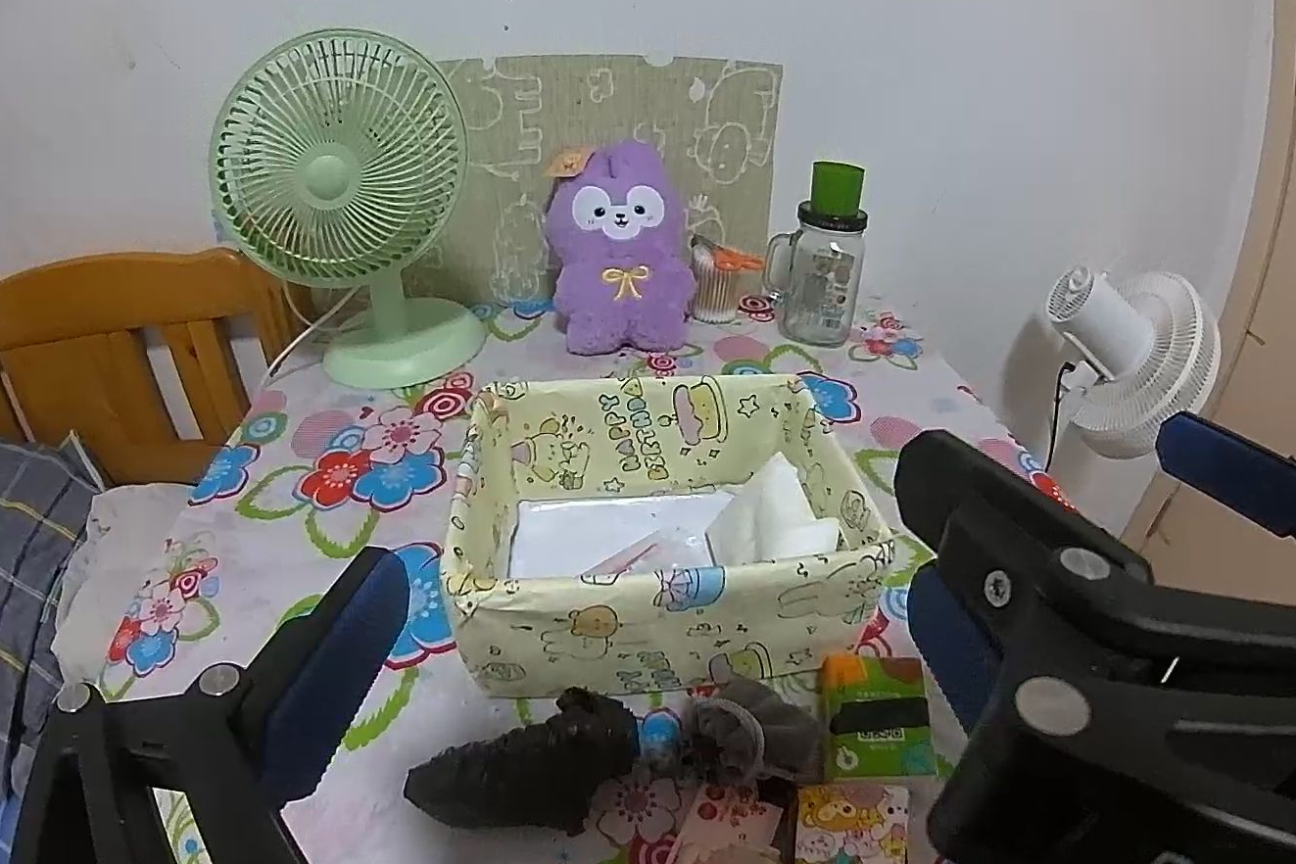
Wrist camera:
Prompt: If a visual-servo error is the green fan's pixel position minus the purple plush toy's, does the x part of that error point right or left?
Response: Left.

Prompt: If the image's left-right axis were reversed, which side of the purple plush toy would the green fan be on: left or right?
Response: Right.

